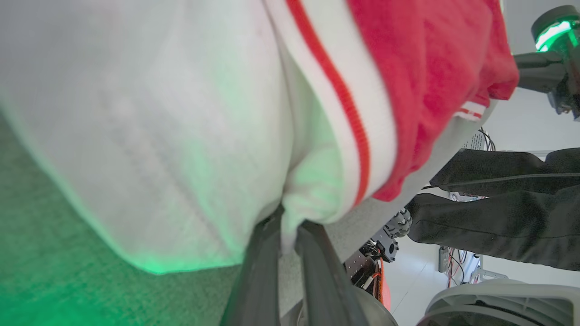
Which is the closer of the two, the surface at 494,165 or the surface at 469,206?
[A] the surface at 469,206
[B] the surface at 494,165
[A]
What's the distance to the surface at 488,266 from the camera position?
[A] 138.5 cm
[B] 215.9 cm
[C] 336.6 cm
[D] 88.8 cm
[A]
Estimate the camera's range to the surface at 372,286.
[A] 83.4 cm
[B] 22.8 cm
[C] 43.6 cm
[C]
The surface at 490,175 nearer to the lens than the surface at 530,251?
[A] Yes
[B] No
[B]
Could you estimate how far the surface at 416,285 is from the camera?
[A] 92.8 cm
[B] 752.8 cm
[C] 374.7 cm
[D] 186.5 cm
[A]
